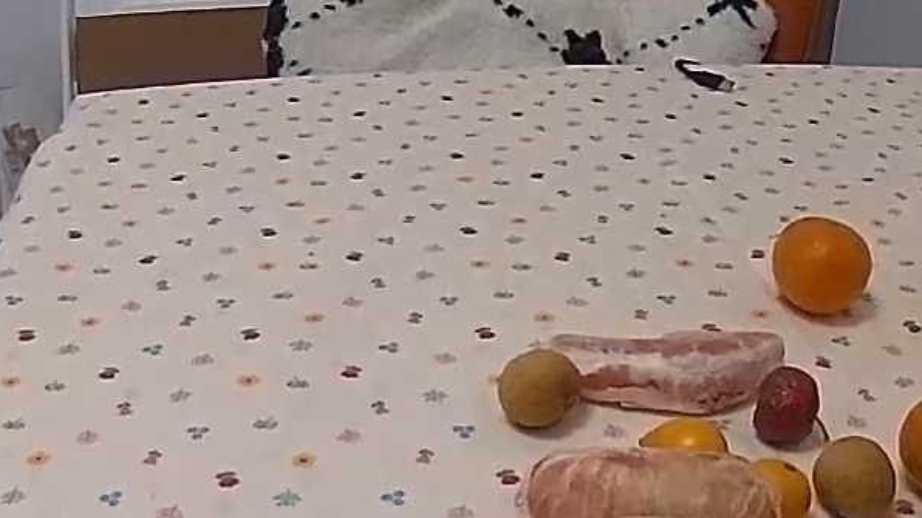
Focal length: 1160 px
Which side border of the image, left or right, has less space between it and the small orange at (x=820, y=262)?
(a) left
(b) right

(b) right

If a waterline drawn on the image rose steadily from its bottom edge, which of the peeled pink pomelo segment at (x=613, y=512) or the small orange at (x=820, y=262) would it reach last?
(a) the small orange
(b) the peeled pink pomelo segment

(a) the small orange

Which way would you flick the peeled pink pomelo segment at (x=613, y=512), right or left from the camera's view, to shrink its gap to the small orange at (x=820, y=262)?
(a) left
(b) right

(b) right

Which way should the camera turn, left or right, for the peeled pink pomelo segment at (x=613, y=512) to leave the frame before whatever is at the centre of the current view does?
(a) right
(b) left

(b) left

